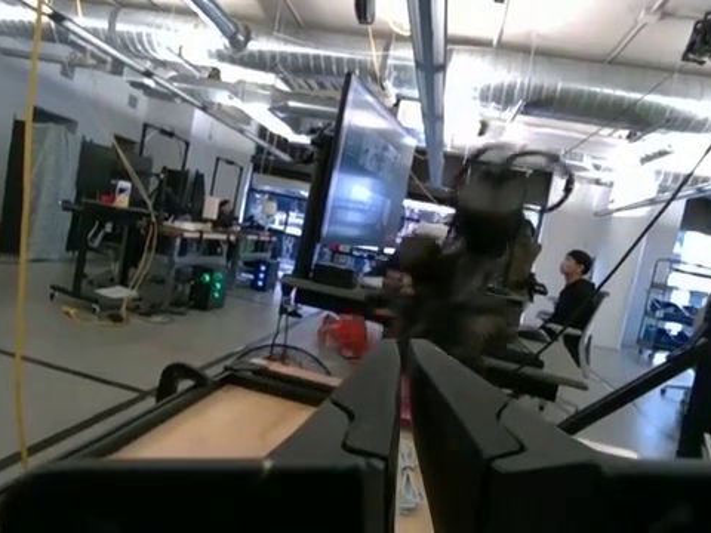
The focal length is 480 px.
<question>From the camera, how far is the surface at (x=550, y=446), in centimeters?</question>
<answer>Approximately 6.1 cm.</answer>
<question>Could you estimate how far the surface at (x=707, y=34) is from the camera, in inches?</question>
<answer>111.3 in.</answer>
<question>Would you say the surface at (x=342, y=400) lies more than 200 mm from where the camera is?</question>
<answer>no</answer>
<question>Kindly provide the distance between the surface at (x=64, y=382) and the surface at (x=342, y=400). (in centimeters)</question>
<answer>About 322.5 cm, straight-line.</answer>
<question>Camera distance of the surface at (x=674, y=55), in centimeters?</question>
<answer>I'd say 341.9 cm.</answer>
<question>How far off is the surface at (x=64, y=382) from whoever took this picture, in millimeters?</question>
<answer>Estimated at 2749 mm.</answer>
